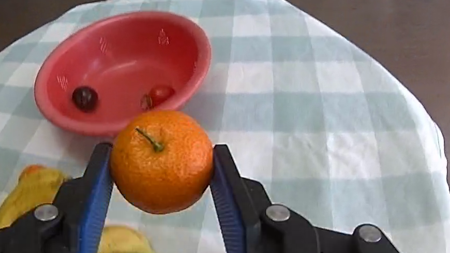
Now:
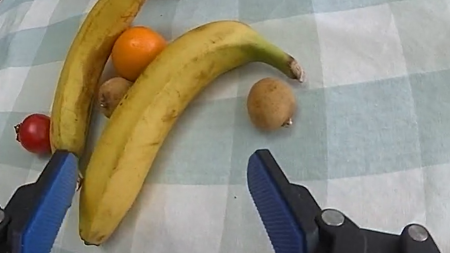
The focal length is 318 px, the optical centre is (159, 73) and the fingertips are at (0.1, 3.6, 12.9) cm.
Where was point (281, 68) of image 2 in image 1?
out of view
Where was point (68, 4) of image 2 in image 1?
[12, 133]
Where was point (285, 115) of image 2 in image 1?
out of view
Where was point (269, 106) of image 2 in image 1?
out of view
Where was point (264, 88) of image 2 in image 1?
out of view
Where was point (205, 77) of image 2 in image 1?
out of view
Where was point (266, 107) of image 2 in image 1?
out of view
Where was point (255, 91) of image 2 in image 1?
out of view
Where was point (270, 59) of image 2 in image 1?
out of view
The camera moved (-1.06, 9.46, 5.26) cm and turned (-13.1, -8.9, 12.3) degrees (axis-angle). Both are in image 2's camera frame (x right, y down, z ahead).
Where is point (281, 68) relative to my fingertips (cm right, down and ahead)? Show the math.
Match in image 1: out of view, so can't triangulate
Depth ~ 17.0 cm
Right of the camera ~ 6.8 cm
Down from the camera ~ -0.3 cm
From the fingertips = (right, down, depth) - fingertips = (6.8, -0.3, 17.0) - (0.1, 3.6, 12.9) = (6.7, -3.9, 4.1) cm
Between the fingers? no
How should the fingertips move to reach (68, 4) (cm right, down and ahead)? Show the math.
Match in image 1: (12, 133)
Lens distortion: too large to triangulate
Depth ~ 33.3 cm
Right of the camera ~ -10.0 cm
Down from the camera ~ -7.5 cm
From the fingertips = (right, down, depth) - fingertips = (-10.0, -7.5, 33.3) - (0.1, 3.6, 12.9) = (-10.1, -11.1, 20.4) cm
Between the fingers? no
